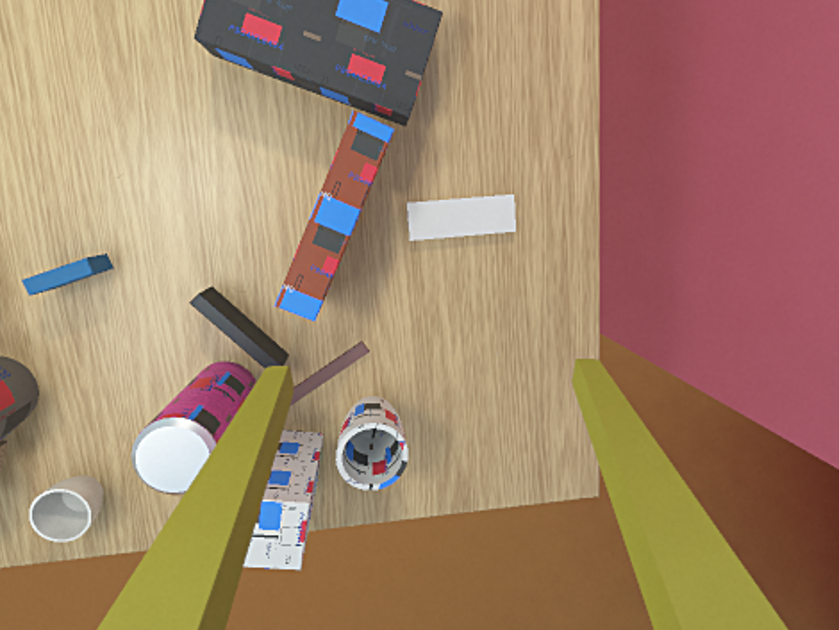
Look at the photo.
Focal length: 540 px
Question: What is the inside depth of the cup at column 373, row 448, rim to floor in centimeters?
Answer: Approx. 7.3 cm.

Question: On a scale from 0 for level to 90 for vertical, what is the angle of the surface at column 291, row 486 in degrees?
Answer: Approx. 90°.

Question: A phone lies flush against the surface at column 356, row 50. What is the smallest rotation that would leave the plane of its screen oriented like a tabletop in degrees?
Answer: Approx. 0°.

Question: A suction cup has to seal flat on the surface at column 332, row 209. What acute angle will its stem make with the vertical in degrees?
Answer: Approx. 0°.

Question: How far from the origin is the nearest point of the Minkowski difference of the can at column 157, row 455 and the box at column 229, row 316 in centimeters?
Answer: Approx. 2.2 cm.

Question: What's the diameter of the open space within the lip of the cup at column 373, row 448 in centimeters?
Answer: Approx. 4.7 cm.

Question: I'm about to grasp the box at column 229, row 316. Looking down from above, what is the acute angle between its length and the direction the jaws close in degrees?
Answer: Approx. 47°.

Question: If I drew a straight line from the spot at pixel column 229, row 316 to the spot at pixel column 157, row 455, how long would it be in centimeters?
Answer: Approx. 12.5 cm.

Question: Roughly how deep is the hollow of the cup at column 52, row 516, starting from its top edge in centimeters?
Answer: Approx. 3.2 cm.

